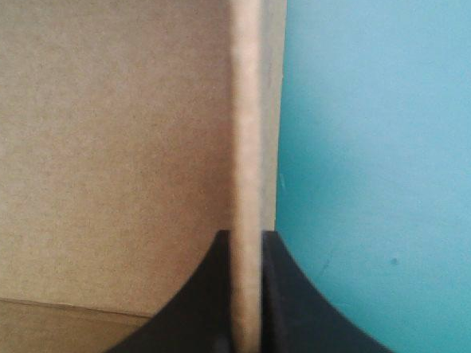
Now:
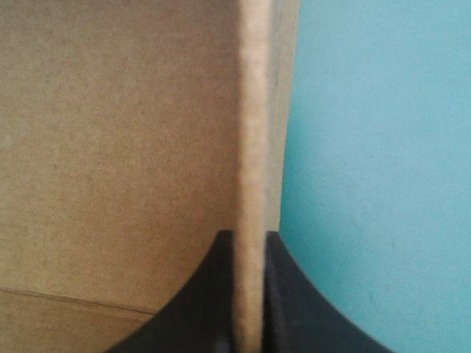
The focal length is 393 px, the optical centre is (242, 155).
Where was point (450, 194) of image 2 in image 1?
[376, 57]
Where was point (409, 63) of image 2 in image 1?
out of view
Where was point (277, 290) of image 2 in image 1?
on the gripper
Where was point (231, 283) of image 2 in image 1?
on the gripper
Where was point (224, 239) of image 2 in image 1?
on the gripper
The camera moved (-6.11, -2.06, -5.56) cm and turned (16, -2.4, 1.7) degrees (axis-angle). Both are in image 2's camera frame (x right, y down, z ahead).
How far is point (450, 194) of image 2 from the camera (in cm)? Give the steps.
In image 1: (376, 57)
Lens distortion: small
With the camera's turn undone = (376, 57) rotated by (-16, 2.4, -1.7) degrees = (389, 164)
Disparity in x = 389 - 450 = -61 px
Pixels from centre = 389 - 242 = 147 px
Depth = (focal length * move right - pixels from centre * move ahead) / disparity = (393 * (-6.11) - 147 * (-5.56)) / (-61) = (-2401.23 - (-817.32)) / (-61) = -1583.91 / (-61) = 26.0 cm
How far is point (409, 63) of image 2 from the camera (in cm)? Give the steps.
In image 1: out of view, so can't triangulate
Depth by eye ~ 28.6 cm
